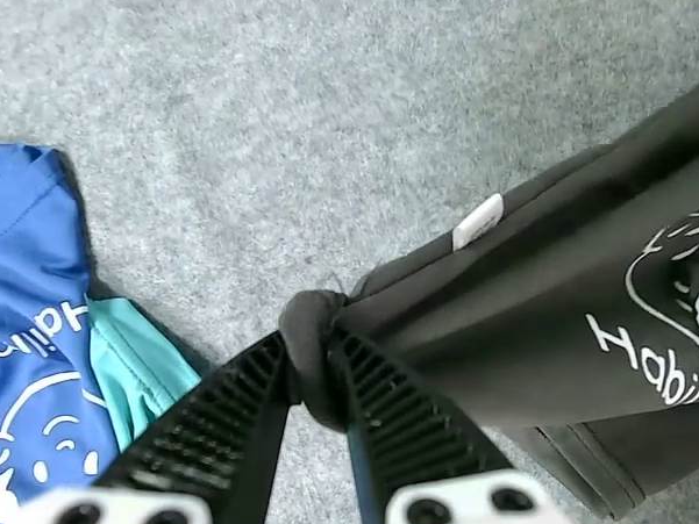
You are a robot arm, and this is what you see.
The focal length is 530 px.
Pixel (112,514) sits 2.8 inches from the camera.
From the lens, pixel (376,246) is about 10.5 inches away.
The estimated depth of pixel (242,26) from the camera is 10.7 inches.
The distance of pixel (112,514) from pixel (242,26) is about 10.0 inches.
Relative to the camera, pixel (584,27) sits at a depth of 9.4 inches.
